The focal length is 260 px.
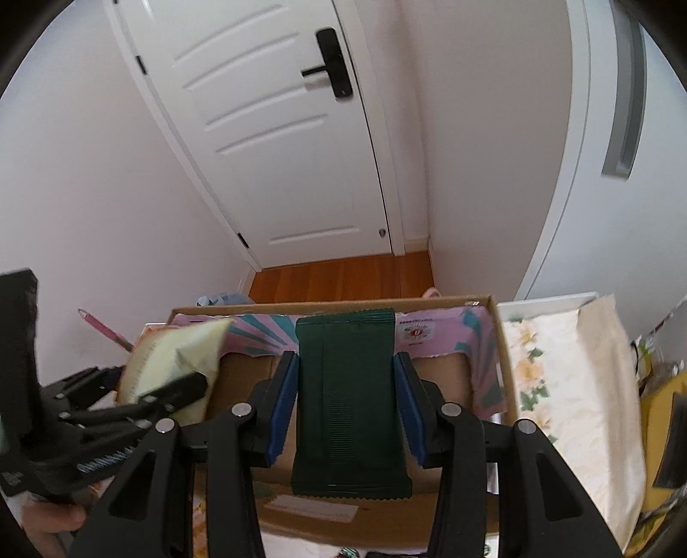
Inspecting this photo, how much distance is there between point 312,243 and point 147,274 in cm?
80.3

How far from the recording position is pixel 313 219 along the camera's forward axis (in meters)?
1.183

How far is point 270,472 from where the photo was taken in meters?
0.209

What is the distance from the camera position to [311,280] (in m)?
1.354

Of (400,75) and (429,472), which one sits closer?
(429,472)

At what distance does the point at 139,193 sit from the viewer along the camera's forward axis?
0.709 m

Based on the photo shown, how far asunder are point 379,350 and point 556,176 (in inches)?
7.63

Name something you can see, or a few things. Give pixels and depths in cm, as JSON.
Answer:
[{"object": "cardboard box", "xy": [500, 343], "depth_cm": 15.0}, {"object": "bench", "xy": [558, 365], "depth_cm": 20.6}, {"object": "dark green pack", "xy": [348, 404], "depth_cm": 10.2}]

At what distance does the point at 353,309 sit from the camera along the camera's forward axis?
0.642ft

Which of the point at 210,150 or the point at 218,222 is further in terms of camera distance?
the point at 218,222

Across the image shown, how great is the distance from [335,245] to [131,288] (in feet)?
3.151

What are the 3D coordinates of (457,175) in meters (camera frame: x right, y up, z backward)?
(0.243, 0.253, -0.488)

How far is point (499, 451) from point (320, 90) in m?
0.970

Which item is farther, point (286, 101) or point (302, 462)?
point (286, 101)

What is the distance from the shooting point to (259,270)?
1485mm

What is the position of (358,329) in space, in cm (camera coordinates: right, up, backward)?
(0.7, -1.7, -12.3)

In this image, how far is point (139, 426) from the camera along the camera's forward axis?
8.7 cm

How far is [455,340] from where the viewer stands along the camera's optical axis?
0.714 feet
